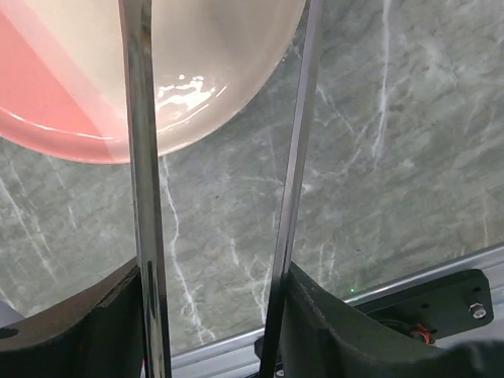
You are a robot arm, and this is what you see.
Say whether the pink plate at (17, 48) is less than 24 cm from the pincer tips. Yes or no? Yes
